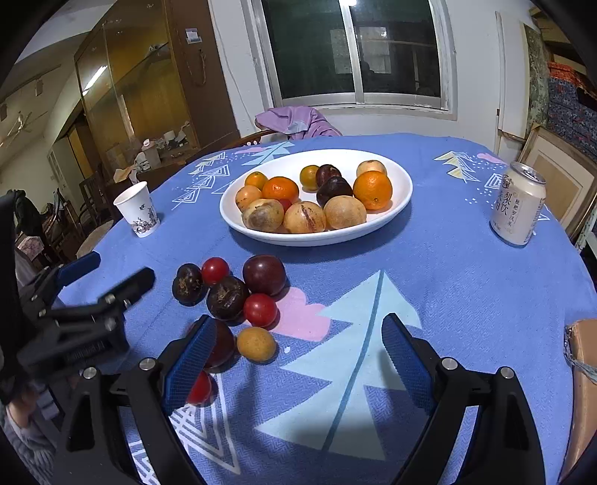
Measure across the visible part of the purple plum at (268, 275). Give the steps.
True span ≈ 4.0 cm
Edge pixels: (242, 270), (286, 279)
Span in pixels = √((286 − 242)² + (279 − 270)²) = 45 px
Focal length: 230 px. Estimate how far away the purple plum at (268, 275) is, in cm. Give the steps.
Distance from the camera = focal length × true span ÷ span in pixels = 230 × 4.0 ÷ 45 = 20.4 cm
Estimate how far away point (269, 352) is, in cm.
15.3
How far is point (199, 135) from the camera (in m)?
1.052
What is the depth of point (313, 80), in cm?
115.3
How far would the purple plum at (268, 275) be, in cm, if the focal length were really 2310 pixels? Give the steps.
Distance from the camera = focal length × true span ÷ span in pixels = 2310 × 4.0 ÷ 45 = 205.3 cm
